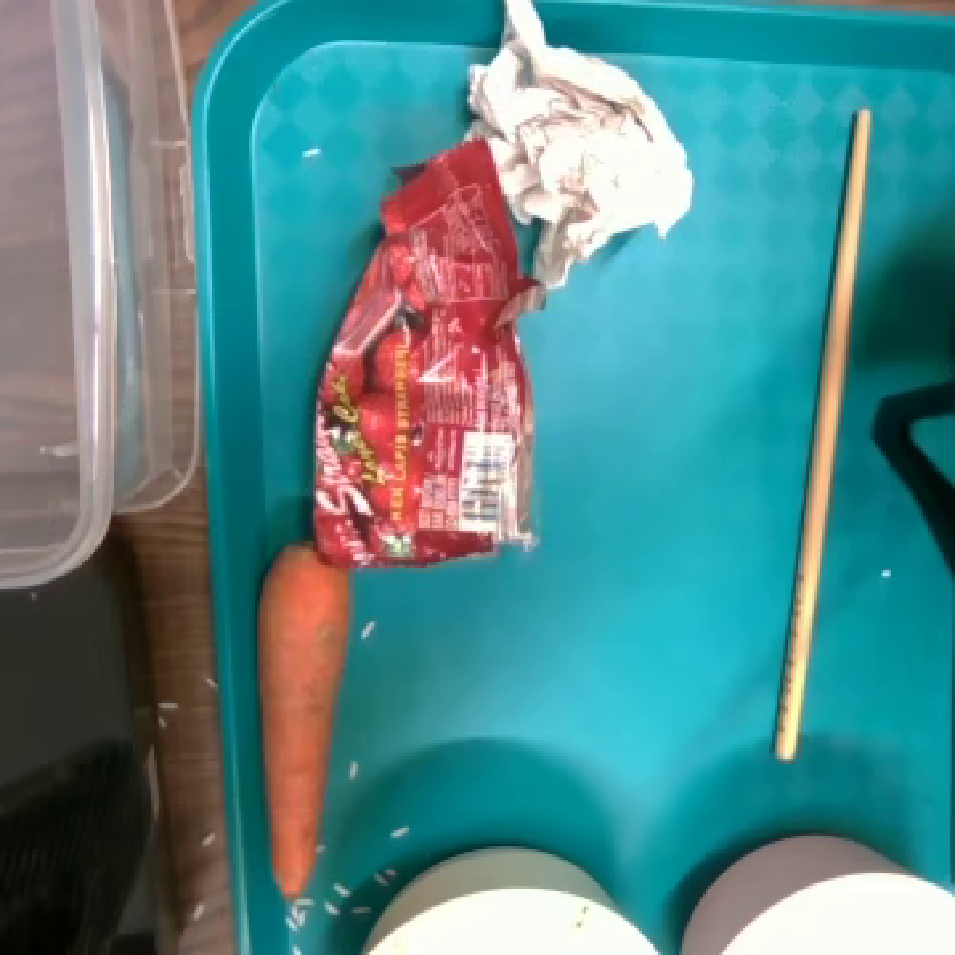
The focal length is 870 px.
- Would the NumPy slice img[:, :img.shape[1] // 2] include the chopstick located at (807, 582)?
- no
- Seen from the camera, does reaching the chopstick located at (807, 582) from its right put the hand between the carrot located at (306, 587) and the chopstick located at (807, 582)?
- no
